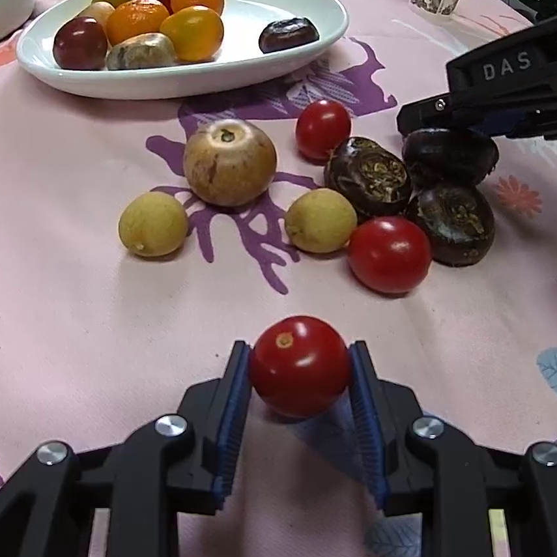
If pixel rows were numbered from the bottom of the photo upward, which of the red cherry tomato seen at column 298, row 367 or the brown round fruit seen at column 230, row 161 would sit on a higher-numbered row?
the brown round fruit
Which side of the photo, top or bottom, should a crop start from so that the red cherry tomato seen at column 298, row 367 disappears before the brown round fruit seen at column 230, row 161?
bottom
